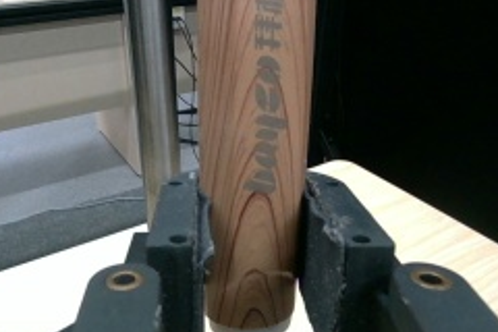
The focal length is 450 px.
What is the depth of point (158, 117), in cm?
19.1
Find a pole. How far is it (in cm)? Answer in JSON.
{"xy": [148, 61], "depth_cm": 17.9}
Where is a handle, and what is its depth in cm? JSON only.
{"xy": [256, 115], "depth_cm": 8.9}
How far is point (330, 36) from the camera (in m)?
1.400
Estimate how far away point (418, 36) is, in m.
1.162
